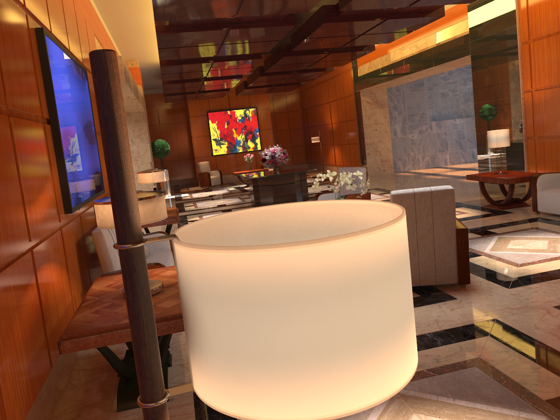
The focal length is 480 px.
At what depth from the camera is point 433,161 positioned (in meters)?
16.2

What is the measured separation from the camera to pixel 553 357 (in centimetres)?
301

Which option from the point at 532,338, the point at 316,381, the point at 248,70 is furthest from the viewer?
the point at 248,70

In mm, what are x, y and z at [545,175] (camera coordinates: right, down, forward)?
(3884, -216, 7089)

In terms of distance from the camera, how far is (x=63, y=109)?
4108mm

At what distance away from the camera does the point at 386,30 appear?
890 cm

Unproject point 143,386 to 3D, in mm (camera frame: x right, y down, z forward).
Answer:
(-164, 234, 579)

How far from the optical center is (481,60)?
9.24 meters

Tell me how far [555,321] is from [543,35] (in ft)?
19.3

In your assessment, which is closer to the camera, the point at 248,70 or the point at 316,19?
the point at 316,19

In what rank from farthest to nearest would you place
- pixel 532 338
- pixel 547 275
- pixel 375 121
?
pixel 375 121, pixel 547 275, pixel 532 338

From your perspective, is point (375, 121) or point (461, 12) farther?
point (375, 121)

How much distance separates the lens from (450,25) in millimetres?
10201

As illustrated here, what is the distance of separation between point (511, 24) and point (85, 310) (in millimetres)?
8264

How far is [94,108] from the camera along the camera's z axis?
20.6ft

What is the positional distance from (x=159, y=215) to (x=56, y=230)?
1.04m

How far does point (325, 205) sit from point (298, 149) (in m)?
21.5

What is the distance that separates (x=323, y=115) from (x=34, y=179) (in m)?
16.5

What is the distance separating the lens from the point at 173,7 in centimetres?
598

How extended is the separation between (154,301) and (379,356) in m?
2.76

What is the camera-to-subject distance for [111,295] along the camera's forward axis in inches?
130

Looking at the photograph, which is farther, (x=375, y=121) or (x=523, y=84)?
(x=375, y=121)

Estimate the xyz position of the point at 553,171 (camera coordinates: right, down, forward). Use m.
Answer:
(4.47, -0.31, 7.93)
